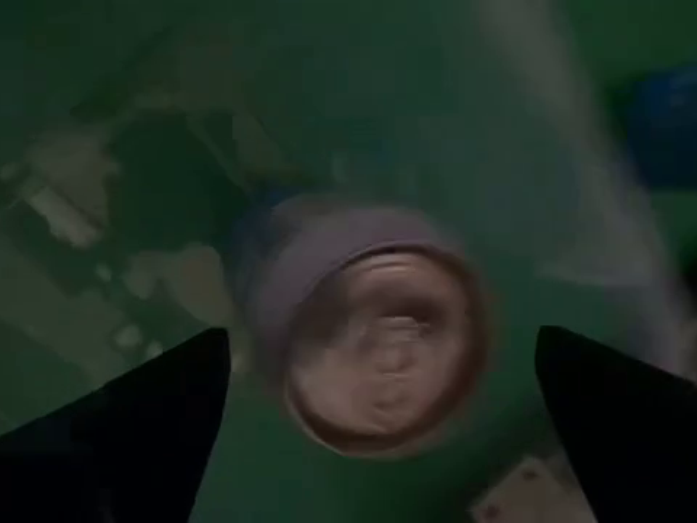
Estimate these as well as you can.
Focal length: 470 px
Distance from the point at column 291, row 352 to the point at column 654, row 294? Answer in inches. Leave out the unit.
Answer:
10.7
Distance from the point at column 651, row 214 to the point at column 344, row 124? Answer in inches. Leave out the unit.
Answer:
7.5
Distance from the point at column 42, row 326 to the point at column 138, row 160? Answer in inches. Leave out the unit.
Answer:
3.3
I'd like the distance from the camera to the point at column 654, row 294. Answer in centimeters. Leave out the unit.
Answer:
29.2
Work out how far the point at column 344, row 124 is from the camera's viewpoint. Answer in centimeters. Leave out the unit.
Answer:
21.9
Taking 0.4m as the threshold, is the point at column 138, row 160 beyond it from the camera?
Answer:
no
